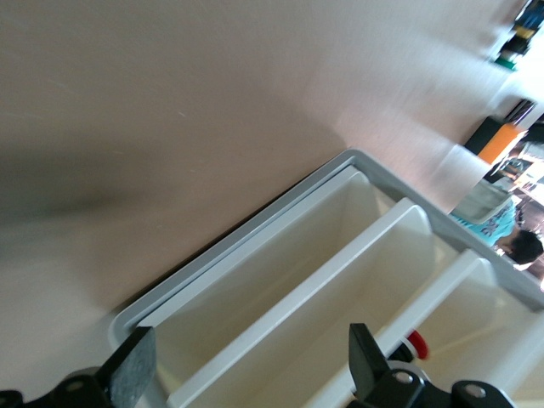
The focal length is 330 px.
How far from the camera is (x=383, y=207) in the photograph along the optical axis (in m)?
0.317

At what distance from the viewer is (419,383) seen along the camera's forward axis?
0.331ft

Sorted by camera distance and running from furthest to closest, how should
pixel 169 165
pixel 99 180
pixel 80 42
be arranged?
pixel 169 165
pixel 99 180
pixel 80 42

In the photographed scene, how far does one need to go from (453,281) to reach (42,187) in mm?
296

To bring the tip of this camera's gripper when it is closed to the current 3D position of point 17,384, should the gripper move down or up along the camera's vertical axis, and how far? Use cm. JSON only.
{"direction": "down", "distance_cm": 7.4}

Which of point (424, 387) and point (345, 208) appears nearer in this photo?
point (424, 387)

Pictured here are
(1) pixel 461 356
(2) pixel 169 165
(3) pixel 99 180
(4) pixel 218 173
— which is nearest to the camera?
(3) pixel 99 180

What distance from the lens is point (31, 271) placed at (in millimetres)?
188

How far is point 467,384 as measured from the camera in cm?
9.8

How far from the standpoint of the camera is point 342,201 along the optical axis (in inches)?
13.23

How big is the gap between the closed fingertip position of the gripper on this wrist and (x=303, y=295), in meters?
0.096

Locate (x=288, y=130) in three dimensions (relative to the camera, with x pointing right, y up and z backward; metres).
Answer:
(0.011, 0.059, -0.252)

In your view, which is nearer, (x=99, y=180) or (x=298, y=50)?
(x=99, y=180)

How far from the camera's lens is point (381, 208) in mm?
320

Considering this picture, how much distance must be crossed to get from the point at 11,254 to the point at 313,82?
21.0 centimetres

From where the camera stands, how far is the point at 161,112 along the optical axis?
17.1 cm

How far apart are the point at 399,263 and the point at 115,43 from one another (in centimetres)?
34.8

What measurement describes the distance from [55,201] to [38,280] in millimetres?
61

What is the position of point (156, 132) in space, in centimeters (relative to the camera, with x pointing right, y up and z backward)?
(-6.4, 4.1, -17.8)

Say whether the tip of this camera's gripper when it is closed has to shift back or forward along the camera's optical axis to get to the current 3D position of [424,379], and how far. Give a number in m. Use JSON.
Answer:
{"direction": "back", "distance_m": 0.060}

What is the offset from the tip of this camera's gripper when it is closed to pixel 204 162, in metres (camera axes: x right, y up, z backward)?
(-0.036, 0.092, -0.053)

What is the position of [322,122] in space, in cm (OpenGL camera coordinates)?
(4.0, 7.1, -27.5)

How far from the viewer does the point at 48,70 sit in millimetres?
127

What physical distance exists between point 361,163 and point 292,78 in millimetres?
135

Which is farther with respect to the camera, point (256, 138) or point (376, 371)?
point (256, 138)

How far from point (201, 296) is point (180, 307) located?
0.76 inches

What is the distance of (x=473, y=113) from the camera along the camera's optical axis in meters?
0.552
